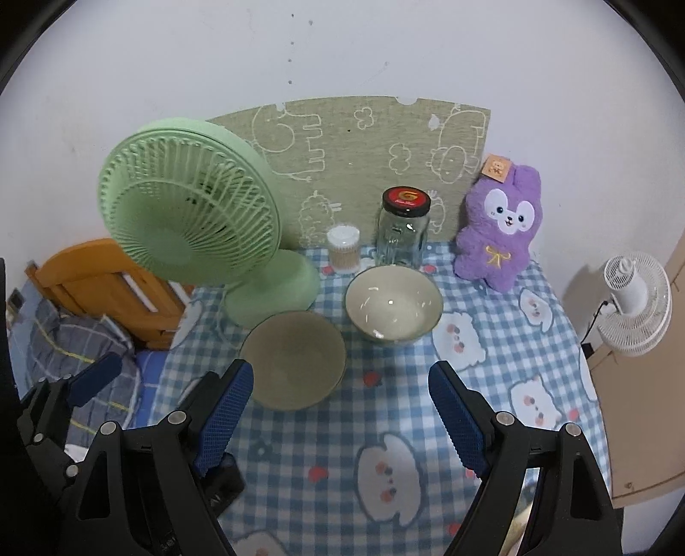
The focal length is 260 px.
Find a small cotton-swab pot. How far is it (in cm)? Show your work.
Position in the image: (343, 250)
Edges: (342, 225), (344, 272)
Span in the image = √((344 − 342)² + (272 − 225)²) = 47 px
Actual span ≈ 8.1 cm
Distance from the camera = focal length × actual span / span in the image = 260 × 8.1 / 47 = 44.8 cm
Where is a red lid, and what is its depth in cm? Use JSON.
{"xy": [406, 202], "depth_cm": 35.2}
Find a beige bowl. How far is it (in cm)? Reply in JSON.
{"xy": [293, 358], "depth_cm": 31.6}
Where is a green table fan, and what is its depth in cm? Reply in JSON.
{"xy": [193, 223], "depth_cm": 19.4}
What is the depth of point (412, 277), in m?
0.363
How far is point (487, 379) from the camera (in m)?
0.314
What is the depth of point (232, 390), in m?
0.092
